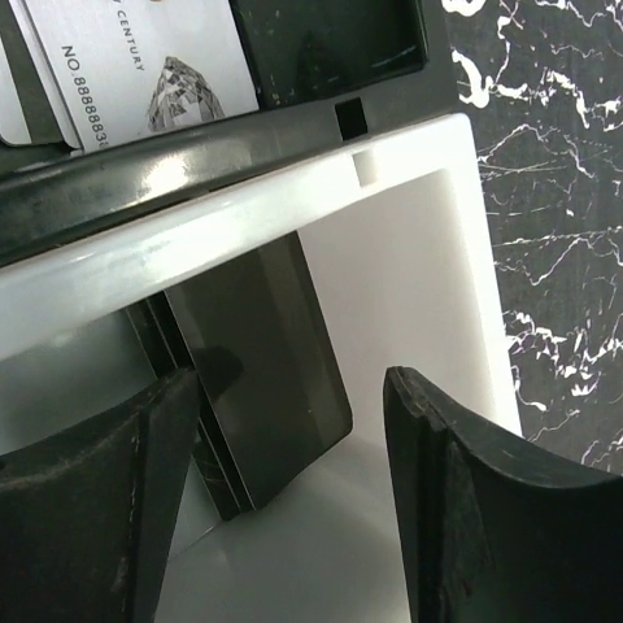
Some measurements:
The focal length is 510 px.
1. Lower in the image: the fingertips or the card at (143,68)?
The fingertips
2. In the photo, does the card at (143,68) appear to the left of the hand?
Yes
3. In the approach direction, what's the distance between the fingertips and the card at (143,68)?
Roughly 5.3 centimetres
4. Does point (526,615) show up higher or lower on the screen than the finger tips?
Lower
